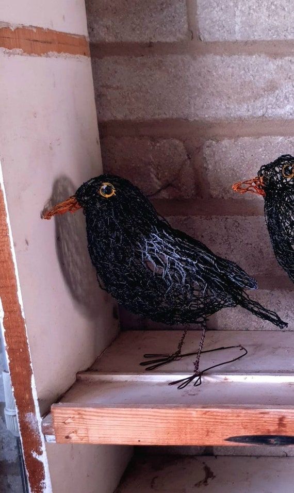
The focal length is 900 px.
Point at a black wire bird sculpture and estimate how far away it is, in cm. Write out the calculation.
Pixel: (157, 265)
Opposite edges: (76, 191), (245, 350)
Apparent size = sqrt((245 - 76)**2 + (350 - 191)**2) = 232 px
True size ~ 21.5 cm
Distance = focal length * true size / apparent size = 900 * 21.5 / 232 = 83.4 cm
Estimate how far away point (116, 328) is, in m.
1.01
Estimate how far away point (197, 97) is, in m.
0.94
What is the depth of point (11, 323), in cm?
78.3
